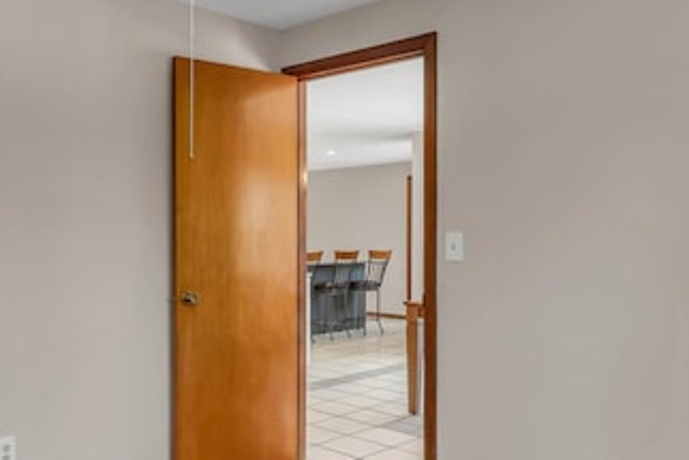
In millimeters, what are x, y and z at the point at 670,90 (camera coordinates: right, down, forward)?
(1051, -451, 2456)

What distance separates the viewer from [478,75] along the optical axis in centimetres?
289

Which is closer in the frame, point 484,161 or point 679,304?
point 679,304

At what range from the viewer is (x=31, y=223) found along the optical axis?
2.50 meters

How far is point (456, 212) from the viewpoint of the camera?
293cm

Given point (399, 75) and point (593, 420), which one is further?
point (399, 75)

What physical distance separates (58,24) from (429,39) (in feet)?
5.04

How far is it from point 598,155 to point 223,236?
1.59 meters

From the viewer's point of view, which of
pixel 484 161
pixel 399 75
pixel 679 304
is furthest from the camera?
pixel 399 75

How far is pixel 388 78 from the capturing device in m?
4.52

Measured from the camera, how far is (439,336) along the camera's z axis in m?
2.97

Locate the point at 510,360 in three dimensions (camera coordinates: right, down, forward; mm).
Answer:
(633, 517, 2781)

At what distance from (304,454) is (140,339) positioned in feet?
4.01

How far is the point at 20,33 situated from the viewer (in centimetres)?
250

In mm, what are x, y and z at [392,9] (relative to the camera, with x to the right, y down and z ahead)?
(196, -979, 3162)

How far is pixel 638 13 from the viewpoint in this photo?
2.53 metres

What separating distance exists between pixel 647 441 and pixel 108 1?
2640mm

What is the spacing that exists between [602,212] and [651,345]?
48cm

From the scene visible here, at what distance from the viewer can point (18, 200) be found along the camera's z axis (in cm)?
247

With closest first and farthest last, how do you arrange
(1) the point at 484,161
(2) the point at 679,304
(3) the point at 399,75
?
(2) the point at 679,304
(1) the point at 484,161
(3) the point at 399,75

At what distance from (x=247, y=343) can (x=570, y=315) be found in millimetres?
1455

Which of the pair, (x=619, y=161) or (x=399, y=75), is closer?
(x=619, y=161)

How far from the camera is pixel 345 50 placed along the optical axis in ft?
10.9
